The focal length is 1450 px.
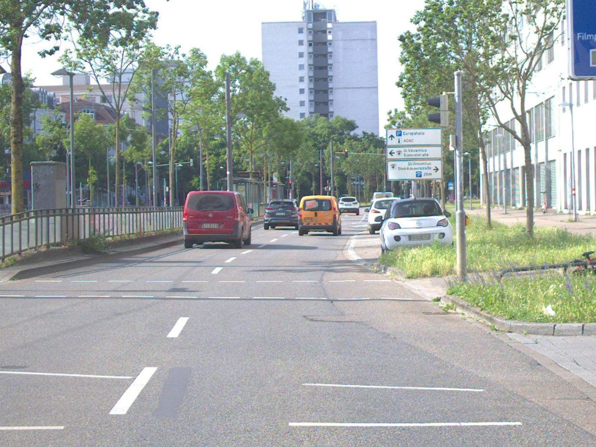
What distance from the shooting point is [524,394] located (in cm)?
1166

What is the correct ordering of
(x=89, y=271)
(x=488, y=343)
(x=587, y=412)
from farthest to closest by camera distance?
(x=89, y=271) > (x=488, y=343) > (x=587, y=412)

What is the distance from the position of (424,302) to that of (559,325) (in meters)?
6.02

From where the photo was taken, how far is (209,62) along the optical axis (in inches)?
2311

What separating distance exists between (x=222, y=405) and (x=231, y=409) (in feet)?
0.60

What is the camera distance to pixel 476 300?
2089cm

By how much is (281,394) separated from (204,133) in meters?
63.1

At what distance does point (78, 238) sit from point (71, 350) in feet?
70.4

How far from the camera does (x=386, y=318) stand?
19.5 metres

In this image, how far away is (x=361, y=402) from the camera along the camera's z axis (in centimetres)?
1127

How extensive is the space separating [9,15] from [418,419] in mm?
28545

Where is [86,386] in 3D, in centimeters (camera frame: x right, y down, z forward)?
(-174, 134, 1204)

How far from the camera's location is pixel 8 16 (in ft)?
100.0

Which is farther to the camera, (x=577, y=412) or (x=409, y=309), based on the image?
(x=409, y=309)

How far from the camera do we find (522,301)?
62.0 ft

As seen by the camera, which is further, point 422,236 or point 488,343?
point 422,236

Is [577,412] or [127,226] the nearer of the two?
[577,412]

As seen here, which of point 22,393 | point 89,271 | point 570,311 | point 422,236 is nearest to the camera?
point 22,393

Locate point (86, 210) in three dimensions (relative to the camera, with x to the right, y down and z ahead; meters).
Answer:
(-5.44, -0.33, 37.54)

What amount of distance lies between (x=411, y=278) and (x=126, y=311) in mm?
8405

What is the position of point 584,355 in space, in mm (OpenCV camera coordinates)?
(2896, 1320, 14616)

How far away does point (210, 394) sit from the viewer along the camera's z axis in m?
11.6

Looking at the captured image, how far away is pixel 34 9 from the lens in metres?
31.1
